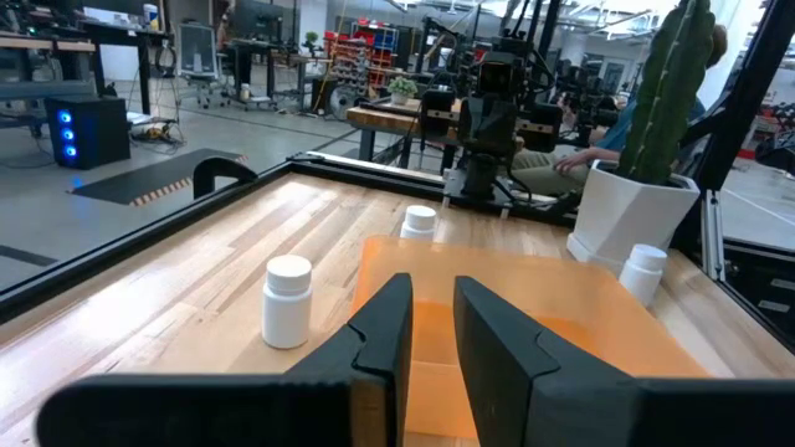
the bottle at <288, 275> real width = 4cm
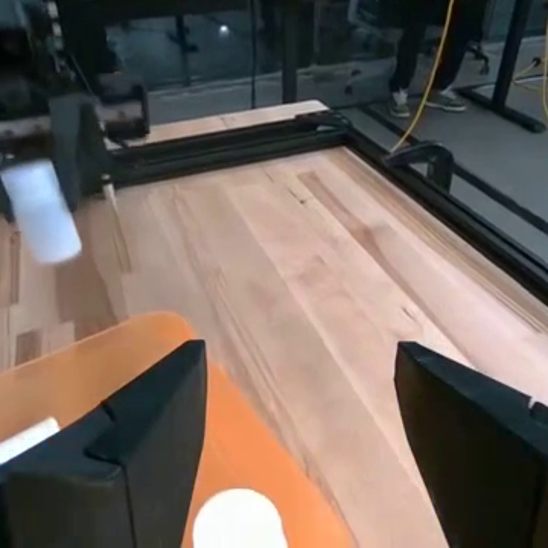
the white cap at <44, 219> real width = 3cm
